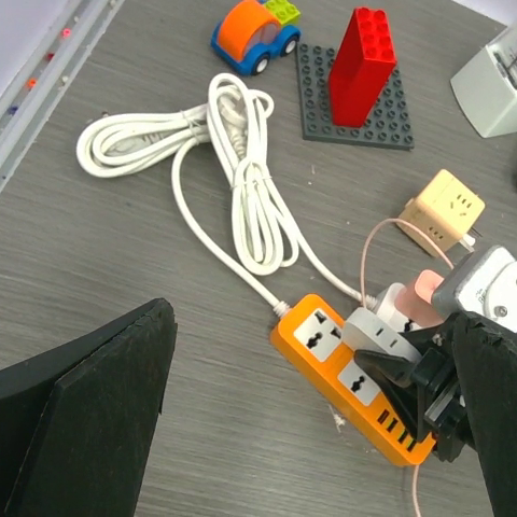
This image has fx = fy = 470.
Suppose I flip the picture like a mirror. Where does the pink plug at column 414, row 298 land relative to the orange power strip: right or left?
left
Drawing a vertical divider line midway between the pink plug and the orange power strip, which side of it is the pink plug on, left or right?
right
